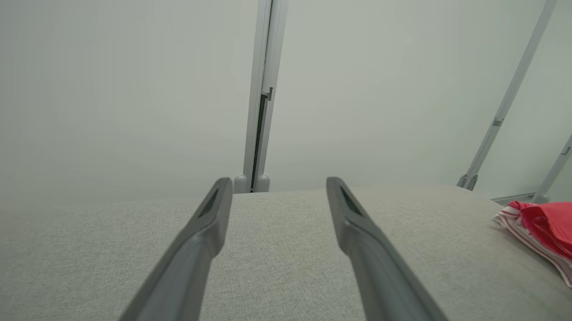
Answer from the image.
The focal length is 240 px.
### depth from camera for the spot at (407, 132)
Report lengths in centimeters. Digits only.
85.4

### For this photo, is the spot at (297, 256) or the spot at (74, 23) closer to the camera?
spot at (297, 256)

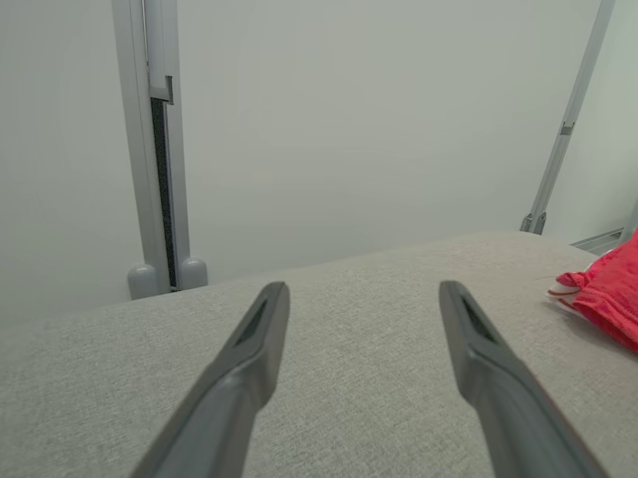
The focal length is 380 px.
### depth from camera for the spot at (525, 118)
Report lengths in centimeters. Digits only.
89.0

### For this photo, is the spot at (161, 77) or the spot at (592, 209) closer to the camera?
spot at (161, 77)

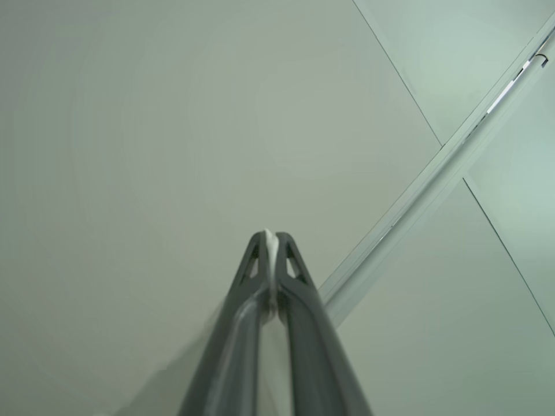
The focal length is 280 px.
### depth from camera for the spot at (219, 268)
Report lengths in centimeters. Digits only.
38.4

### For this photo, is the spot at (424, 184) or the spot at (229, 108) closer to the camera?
spot at (229, 108)

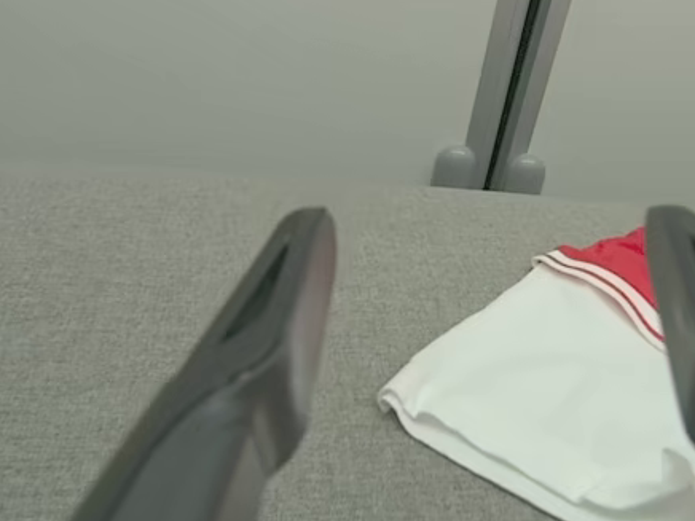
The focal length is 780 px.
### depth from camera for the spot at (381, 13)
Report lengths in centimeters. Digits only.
66.0

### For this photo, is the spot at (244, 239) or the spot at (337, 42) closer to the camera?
spot at (244, 239)

